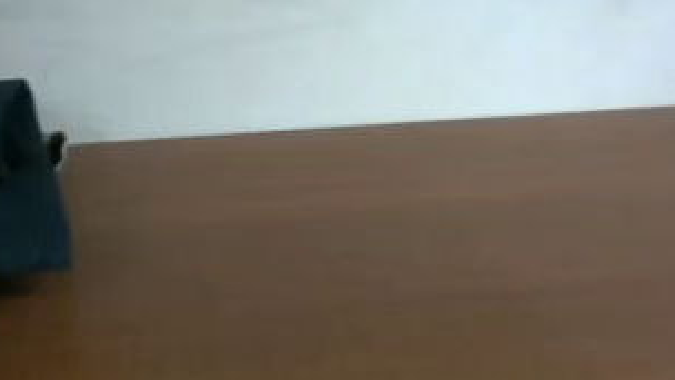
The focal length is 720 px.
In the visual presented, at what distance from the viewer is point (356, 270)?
0.454m

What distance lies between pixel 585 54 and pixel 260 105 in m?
0.292

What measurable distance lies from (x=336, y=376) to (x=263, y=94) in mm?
321

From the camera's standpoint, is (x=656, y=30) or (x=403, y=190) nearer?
(x=403, y=190)

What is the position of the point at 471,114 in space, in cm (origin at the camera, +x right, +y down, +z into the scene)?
(11.8, -6.8, 68.3)

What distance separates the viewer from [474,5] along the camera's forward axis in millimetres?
637

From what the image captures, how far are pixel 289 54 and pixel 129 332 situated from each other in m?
0.309

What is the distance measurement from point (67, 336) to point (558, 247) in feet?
1.029

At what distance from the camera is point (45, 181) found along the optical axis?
397 mm

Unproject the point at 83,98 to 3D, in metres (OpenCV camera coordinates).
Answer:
(-0.215, -0.078, 0.590)

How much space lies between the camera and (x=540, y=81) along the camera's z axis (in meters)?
0.684

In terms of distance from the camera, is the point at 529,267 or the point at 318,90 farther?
the point at 318,90

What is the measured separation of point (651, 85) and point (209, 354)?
0.522m

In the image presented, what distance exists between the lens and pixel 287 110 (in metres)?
0.639

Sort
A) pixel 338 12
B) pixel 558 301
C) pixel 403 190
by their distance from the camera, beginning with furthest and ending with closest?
pixel 338 12 > pixel 403 190 > pixel 558 301

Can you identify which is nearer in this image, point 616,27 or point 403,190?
point 403,190

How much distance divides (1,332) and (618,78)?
1.881 feet

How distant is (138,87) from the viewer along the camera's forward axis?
0.597 metres

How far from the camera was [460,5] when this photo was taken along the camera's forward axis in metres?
0.634

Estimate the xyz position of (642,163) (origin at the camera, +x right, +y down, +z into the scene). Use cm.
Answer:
(23.9, -2.0, 61.5)

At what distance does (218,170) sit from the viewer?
0.571 m

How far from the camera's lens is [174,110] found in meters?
0.613

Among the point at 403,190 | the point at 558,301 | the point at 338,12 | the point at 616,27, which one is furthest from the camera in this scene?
the point at 616,27
